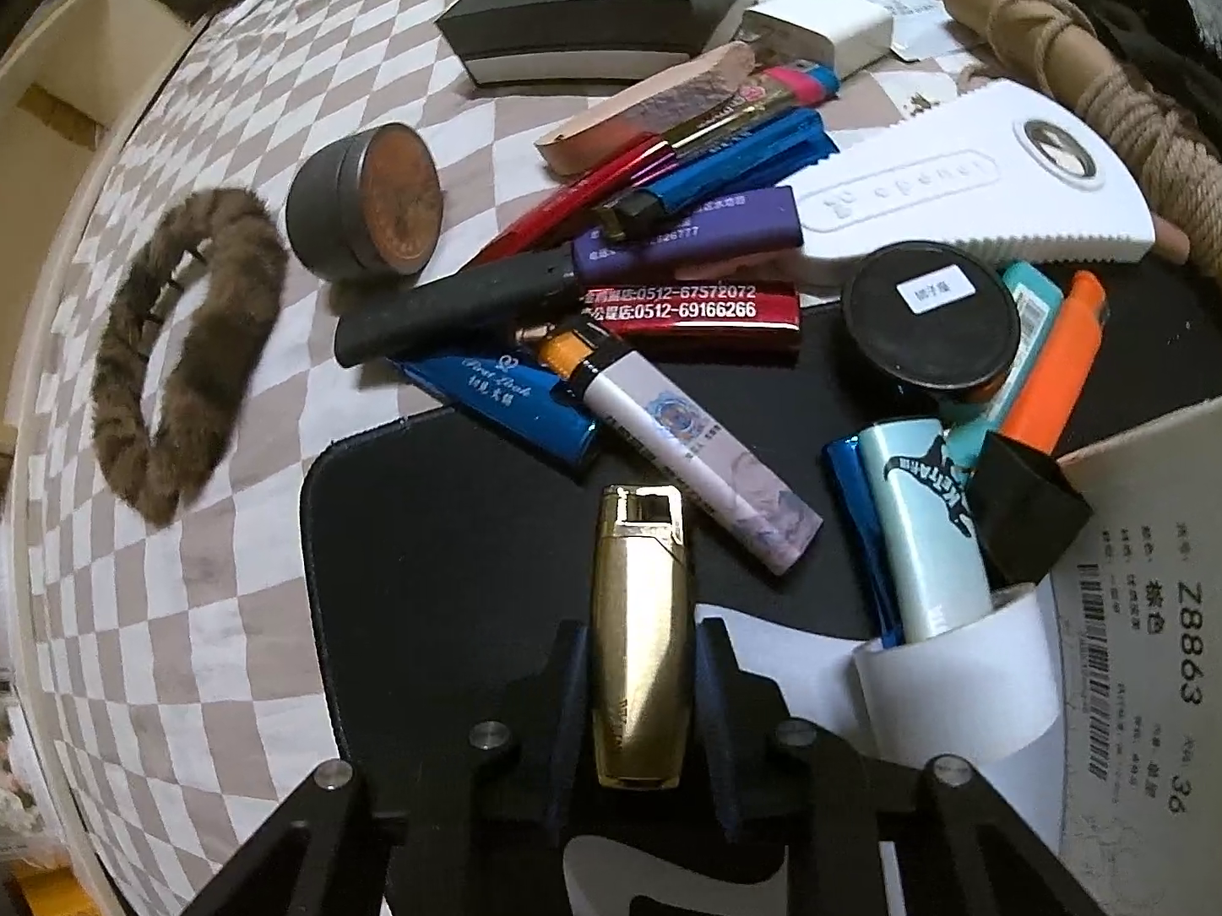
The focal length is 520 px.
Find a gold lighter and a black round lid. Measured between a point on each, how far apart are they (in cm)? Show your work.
Gold lighter: pixel (639, 602), depth ≈ 11.0 cm
Black round lid: pixel (930, 312), depth ≈ 10.5 cm
Gap in the image plane ≈ 9.7 cm
Depth gap = 11.0 − 10.5 = 0.5 cm
Total distance = √(gap in the image plane² + depth gap²) = √(9.7² + 0.5²) = 9.7 cm
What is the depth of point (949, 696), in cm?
7.7
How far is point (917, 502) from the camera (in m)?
0.100
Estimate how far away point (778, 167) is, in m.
0.127
